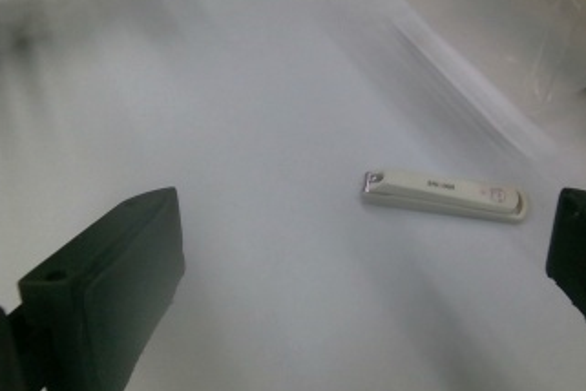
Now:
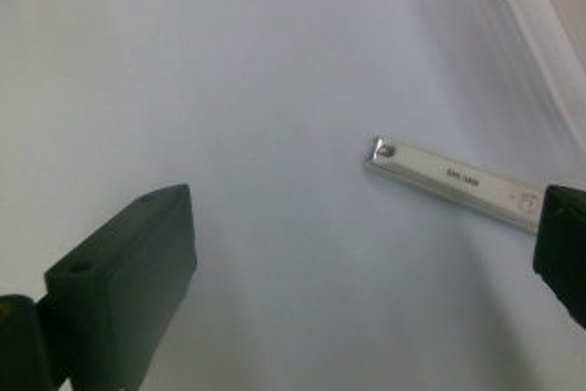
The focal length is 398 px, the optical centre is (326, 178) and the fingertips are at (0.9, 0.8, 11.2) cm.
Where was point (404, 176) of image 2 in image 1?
[394, 195]
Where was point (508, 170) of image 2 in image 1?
[472, 176]
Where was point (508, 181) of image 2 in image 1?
[478, 182]
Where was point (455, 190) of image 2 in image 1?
[437, 196]
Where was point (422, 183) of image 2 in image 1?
[409, 197]
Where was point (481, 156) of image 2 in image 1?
[448, 170]
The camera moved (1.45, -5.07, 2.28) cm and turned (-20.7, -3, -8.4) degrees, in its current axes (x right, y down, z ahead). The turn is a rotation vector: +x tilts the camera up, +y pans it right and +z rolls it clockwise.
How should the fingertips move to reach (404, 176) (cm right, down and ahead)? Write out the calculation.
Match in image 1: (394, 195)
Lens distortion: small
With the camera's turn undone = (394, 195) rotated by (20.7, 3, 8.4) degrees = (427, 59)
Parallax in y = 59 − 176 = -117 px
Pixels from centre = 59 − 178 = -119 px
Depth = (focal length × move down − pixels from centre × move ahead) / parallax = (398 × (-5.07) − (-119) × 2.28) / (-117) = (-2017.86 − (-271.32)) / (-117) = -1746.54 / (-117) = 14.9 cm
Right of the camera = (x − centre x) × depth / focal length = (404 − 326) × 14.9 / 398 = 2.9 cm
Down from the camera = (y − centre y) × depth / focal length = (176 − 178) × 14.9 / 398 = -0.1 cm
Offset = (right, down, depth) − fingertips = (2.9, -0.1, 14.9) − (0.9, 0.8, 11.2) = (2.0, -0.9, 3.7) cm
Is that point where the fingertips would close? no
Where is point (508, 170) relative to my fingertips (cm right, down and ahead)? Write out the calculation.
Match in image 1: (472, 176)
Lens distortion: small
With the camera's turn undone = (472, 176) rotated by (20.7, 3, 8.4) degrees = (516, 50)
Parallax in y = 50 − 170 = -120 px
Pixels from centre = 50 − 178 = -128 px
Depth = (focal length × move down − pixels from centre × move ahead) / parallax = (398 × (-5.07) − (-128) × 2.28) / (-120) = (-2017.86 − (-291.84)) / (-120) = -1726.02 / (-120) = 14.4 cm
Right of the camera = (x − centre x) × depth / focal length = (508 − 326) × 14.4 / 398 = 6.6 cm
Down from the camera = (y − centre y) × depth / focal length = (170 − 178) × 14.4 / 398 = -0.3 cm
Offset = (right, down, depth) − fingertips = (6.6, -0.3, 14.4) − (0.9, 0.8, 11.2) = (5.7, -1.1, 3.2) cm
Is that point where the fingertips would close? no
